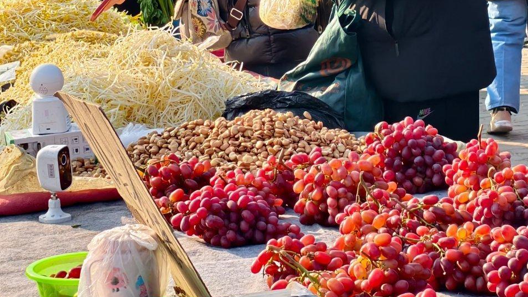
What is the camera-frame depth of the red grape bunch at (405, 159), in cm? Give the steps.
Opposite edges: (364, 151), (457, 151)
Real span across the line of sight: about 24.2 cm
Apparent span = 457 - 364 = 93 px
Focal length: about 930 px
Depth = focal length * real span / apparent span = 930 * 24.2 / 93 = 242.0 cm
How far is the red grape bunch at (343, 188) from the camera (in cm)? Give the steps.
Opposite edges: (299, 221), (377, 154)
Real span across the line of sight: about 24.1 cm
Apparent span = sqrt((377 - 299)^2 + (221 - 154)^2) = 103 px
Depth = focal length * real span / apparent span = 930 * 24.1 / 103 = 217.6 cm
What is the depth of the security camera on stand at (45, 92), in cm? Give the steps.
Opposite edges: (48, 63), (51, 134)
Real span across the line of sight: about 20.3 cm
Apparent span = sqrt((51 - 48)^2 + (134 - 63)^2) = 71 px
Depth = focal length * real span / apparent span = 930 * 20.3 / 71 = 265.9 cm
